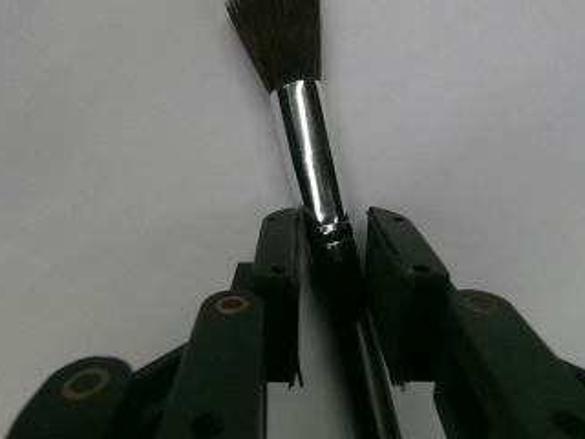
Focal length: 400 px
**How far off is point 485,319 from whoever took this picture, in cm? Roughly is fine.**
About 6 centimeters from the camera.

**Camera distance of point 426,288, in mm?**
Looks like 70 millimeters.

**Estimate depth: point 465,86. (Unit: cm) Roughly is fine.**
Roughly 11 centimeters from the viewpoint.

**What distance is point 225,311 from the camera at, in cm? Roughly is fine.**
It's 6 centimeters away.

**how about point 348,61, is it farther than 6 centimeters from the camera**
Yep

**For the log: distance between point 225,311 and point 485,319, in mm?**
Just about 42 millimeters.

